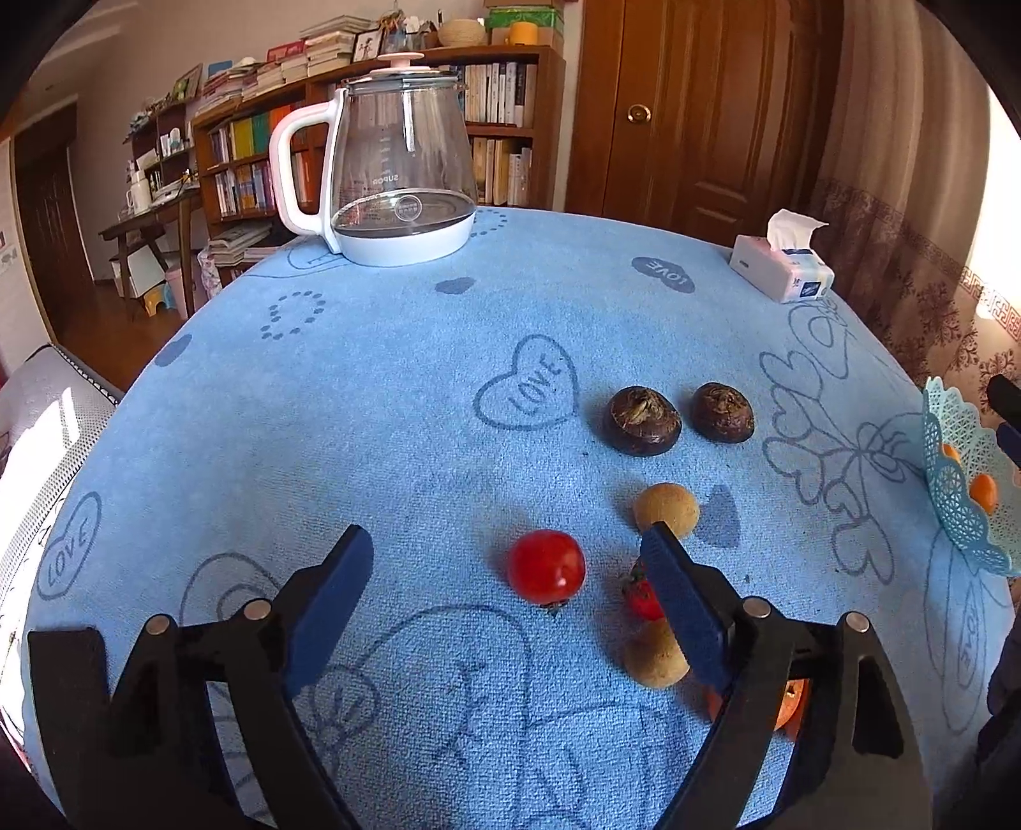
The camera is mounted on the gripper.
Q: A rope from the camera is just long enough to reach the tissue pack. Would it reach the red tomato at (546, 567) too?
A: yes
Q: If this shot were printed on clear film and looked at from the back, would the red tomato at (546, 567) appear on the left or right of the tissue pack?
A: right
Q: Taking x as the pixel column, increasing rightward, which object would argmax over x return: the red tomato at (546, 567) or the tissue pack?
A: the tissue pack
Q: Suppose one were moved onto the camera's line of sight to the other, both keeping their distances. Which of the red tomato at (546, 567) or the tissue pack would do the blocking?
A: the red tomato
